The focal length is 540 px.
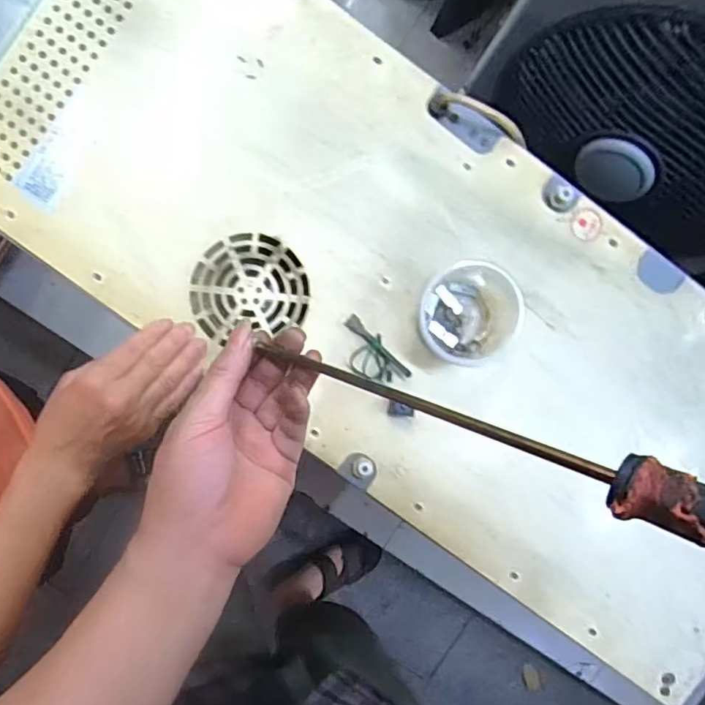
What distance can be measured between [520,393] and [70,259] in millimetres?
393

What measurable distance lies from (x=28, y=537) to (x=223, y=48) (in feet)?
1.364

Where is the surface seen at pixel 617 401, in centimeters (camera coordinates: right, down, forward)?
(22.7, 4.6, 49.7)

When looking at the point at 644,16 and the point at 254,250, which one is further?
the point at 644,16

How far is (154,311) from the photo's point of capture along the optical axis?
43.2 cm

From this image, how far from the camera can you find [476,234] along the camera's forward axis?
477 millimetres

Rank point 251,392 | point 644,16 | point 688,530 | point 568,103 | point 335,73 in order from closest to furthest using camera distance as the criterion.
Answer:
point 688,530 → point 251,392 → point 335,73 → point 644,16 → point 568,103

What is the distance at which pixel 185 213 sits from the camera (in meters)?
0.448

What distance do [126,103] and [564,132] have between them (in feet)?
1.493

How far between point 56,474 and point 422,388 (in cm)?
29.6

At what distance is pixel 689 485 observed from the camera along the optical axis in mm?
186

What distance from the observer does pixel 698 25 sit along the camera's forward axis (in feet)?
1.748

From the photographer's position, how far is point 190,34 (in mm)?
455

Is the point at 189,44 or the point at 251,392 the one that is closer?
the point at 251,392

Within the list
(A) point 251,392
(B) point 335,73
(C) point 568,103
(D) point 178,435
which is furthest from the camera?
(C) point 568,103

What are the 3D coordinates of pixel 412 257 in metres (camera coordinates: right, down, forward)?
(0.046, -0.075, 0.468)

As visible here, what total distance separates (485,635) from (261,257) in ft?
4.096

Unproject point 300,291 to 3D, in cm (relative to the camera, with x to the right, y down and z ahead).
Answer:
(-4.6, -4.9, 45.7)

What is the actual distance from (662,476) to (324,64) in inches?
16.10

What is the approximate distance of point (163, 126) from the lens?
1.477 feet

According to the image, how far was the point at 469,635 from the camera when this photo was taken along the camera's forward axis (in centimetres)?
132.1

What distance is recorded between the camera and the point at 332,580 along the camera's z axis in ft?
4.089

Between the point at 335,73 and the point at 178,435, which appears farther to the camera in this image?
the point at 335,73
